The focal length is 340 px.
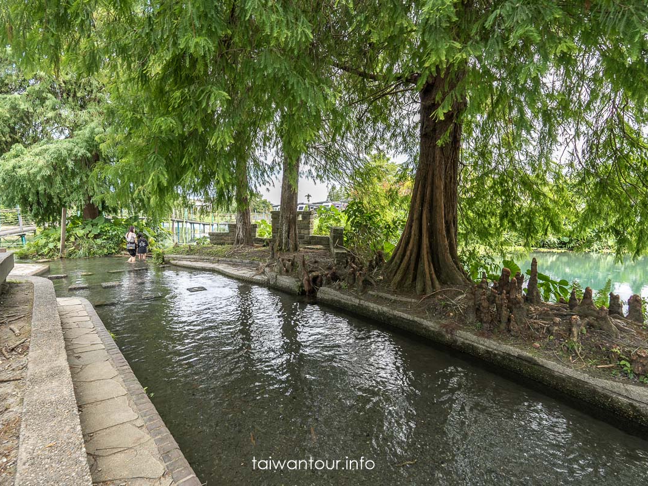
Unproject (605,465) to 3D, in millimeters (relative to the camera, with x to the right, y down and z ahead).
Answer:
(2241, 1774, 2755)

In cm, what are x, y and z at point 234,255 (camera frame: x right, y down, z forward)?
(-320, 45, 1195)

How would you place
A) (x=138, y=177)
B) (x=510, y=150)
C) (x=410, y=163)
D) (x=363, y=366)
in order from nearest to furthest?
(x=138, y=177) → (x=363, y=366) → (x=510, y=150) → (x=410, y=163)

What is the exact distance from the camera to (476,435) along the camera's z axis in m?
3.03

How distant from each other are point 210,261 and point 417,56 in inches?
394

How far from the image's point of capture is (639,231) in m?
5.09

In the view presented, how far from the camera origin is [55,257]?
13.3m

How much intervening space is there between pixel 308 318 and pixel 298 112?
12.7 ft

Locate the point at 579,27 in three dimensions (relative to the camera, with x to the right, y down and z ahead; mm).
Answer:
(2149, -1817, 2914)

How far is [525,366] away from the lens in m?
4.04

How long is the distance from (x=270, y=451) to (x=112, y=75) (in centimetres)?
501

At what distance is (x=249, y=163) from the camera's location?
6253mm

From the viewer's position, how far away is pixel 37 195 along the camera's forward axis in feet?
44.9

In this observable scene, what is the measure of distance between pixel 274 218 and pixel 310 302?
6112 mm

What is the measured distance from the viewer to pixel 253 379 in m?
3.89

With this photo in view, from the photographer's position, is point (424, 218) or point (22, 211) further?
point (22, 211)

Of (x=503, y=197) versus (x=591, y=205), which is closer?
(x=591, y=205)

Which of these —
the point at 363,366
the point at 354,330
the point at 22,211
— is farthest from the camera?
the point at 22,211

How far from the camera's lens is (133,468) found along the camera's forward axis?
196 centimetres

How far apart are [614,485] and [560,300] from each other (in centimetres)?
357

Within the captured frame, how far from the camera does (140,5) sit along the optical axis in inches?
141

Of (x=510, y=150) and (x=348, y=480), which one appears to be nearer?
(x=348, y=480)

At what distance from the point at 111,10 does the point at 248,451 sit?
6.34m
